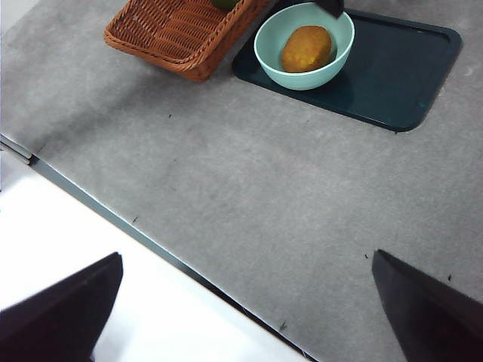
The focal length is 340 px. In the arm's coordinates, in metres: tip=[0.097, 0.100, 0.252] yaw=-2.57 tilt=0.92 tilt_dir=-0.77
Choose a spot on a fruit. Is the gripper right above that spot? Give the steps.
Fruit: pixel (306, 53)
Going straight down, the gripper lands at: (319, 331)
Gap right in the picture ≈ 0.021 m (measured in the arm's xy plane; from this camera angle, the point appears left of the landing spot)
Gap up in the picture ≈ 0.305 m
Picture right, in the arm's axes = (cos(yaw), sin(yaw)) = (cos(-2.57), sin(-2.57)) = (-0.841, -0.541)
Picture up, in the arm's axes = (-sin(yaw), cos(yaw)) = (0.541, -0.841)
Move = gap right · picture right + gap up · picture up = 0.021 · (-0.841, -0.541) + 0.305 · (0.541, -0.841) = (0.147, -0.268) m
New position = tip + move = (0.097, 0.100) + (0.147, -0.268) = (0.244, -0.168) m
Distance to move = √(0.147² + (-0.268)²) = 0.306 m
Lined up (within 0.02 m)? 0.306 ≥ 0.02, so no
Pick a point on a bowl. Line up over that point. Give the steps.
Bowl: pixel (274, 33)
Going straight down, the gripper lands at: (319, 331)
Gap right in the picture ≈ -0.016 m
Gap up in the picture ≈ 0.354 m
Picture right, in the arm's axes = (cos(yaw), sin(yaw)) = (cos(-2.57), sin(-2.57)) = (-0.841, -0.541)
Picture up, in the arm's axes = (-sin(yaw), cos(yaw)) = (0.541, -0.841)
Move = gap right · picture right + gap up · picture up = -0.016 · (-0.841, -0.541) + 0.354 · (0.541, -0.841) = (0.205, -0.289) m
New position = tip + move = (0.097, 0.100) + (0.205, -0.289) = (0.302, -0.189) m
Distance to move = √(0.205² + (-0.289)²) = 0.354 m
Lined up before moving (within 0.02 m)? 0.354 ≥ 0.02, so no
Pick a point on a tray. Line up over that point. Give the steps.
Tray: pixel (388, 83)
Going straight down, the gripper lands at: (319, 331)
Gap right in the picture ≈ 0.112 m
Gap up in the picture ≈ 0.276 m
Picture right, in the arm's axes = (cos(yaw), sin(yaw)) = (cos(-2.57), sin(-2.57)) = (-0.841, -0.541)
Picture up, in the arm's axes = (-sin(yaw), cos(yaw)) = (0.541, -0.841)
Move = gap right · picture right + gap up · picture up = 0.112 · (-0.841, -0.541) + 0.276 · (0.541, -0.841) = (0.055, -0.293) m
New position = tip + move = (0.097, 0.100) + (0.055, -0.293) = (0.152, -0.193) m
Distance to move = √(0.055² + (-0.293)²) = 0.298 m
Lined up before moving (within 0.02 m)? 0.298 ≥ 0.02, so no
